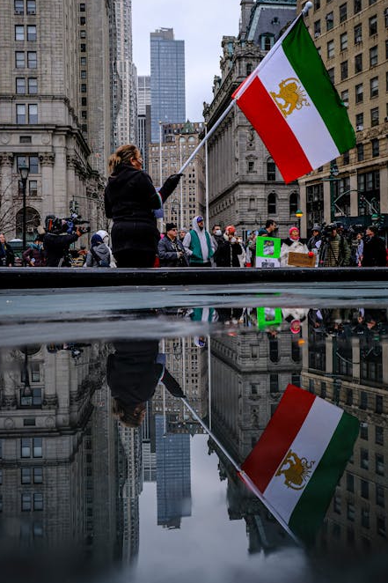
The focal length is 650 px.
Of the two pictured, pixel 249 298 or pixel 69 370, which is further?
pixel 249 298

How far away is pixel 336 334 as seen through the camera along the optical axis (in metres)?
2.86

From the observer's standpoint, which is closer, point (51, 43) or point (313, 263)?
point (313, 263)

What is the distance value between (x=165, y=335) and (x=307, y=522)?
220cm

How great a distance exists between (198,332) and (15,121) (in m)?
63.6

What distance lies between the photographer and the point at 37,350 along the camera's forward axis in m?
2.50

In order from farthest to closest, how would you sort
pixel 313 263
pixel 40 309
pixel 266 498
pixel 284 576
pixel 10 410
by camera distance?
1. pixel 313 263
2. pixel 40 309
3. pixel 10 410
4. pixel 266 498
5. pixel 284 576

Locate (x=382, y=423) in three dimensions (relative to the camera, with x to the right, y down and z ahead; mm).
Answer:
(368, 257, 1265)

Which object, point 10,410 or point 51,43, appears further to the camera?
point 51,43

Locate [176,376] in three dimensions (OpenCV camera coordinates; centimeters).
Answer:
(-5, 26, 195)

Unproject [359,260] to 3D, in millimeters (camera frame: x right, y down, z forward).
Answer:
(4208, -795, 16383)

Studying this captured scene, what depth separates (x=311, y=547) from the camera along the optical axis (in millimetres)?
731

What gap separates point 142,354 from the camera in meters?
2.37

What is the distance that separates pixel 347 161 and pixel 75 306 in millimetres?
55356

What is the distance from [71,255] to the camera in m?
24.3

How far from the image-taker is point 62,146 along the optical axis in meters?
63.0

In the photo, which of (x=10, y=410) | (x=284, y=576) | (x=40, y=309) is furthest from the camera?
(x=40, y=309)

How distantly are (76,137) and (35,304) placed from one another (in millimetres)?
65833

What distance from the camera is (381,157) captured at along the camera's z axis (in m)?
51.7

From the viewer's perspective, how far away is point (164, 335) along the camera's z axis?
2.98 meters

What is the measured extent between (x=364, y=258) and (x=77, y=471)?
43.8 feet

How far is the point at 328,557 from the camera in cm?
71

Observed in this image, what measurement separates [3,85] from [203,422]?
65.8 metres
